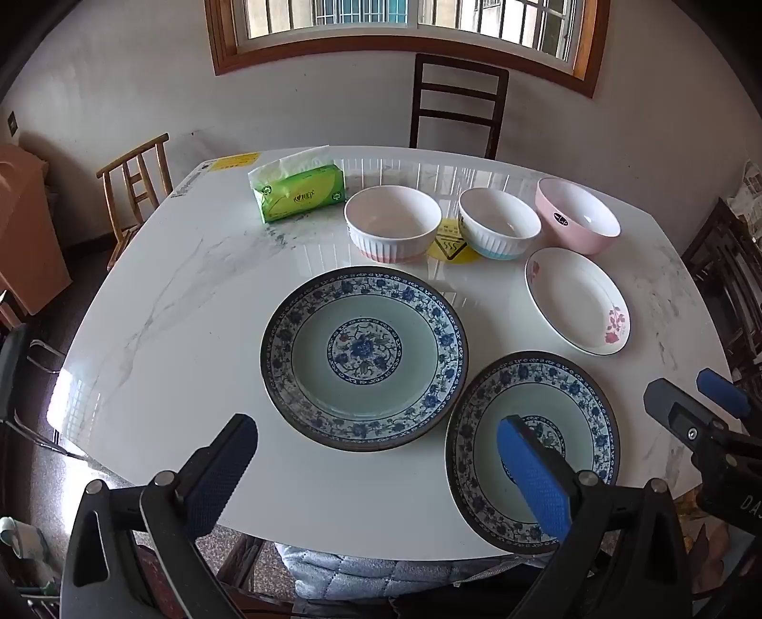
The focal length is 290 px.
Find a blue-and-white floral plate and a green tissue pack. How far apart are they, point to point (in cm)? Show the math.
Blue-and-white floral plate: at (366, 351), depth ≈ 28.6 cm
Green tissue pack: at (284, 190), depth ≈ 37.4 cm
Difference in the image plane ≈ 25.5 cm
Depth difference = 37.4 − 28.6 = 8.8 cm
Total distance = √(difference in the image plane² + depth difference²) = √(25.5² + 8.8²) = 27.0 cm
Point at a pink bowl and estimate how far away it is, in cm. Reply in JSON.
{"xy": [559, 198], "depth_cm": 37.5}
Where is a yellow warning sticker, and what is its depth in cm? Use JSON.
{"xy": [239, 160], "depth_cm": 55.8}
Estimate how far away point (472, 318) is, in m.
0.314
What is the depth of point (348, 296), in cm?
31.8
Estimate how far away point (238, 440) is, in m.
0.087
